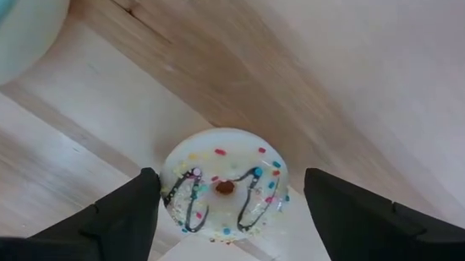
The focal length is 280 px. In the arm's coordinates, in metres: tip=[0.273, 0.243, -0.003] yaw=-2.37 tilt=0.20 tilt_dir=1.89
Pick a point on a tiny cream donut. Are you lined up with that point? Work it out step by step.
Tiny cream donut: at (226, 195)
Spot straight below the gripper: (234, 179)
Error right in the picture ~ -0.003 m
Error up in the picture ~ -0.003 m
Picture right, in the arm's axes = (cos(yaw), sin(yaw)) = (cos(-2.37), sin(-2.37)) = (-0.717, -0.697)
Picture up, in the arm's axes = (-sin(yaw), cos(yaw)) = (0.697, -0.717)
Move = error right * picture right + error up * picture up = -0.003 * (-0.717, -0.697) + (-0.003) * (0.697, -0.717) = (0.000, 0.004) m
Goal = tip + move = (0.273, 0.243) + (0.000, 0.004) = (0.273, 0.247) m
Length of the move = sqrt(0.000**2 + 0.004**2) = 0.004 m
Lined up (within 0.02 m)? 0.004 < 0.02, so yes
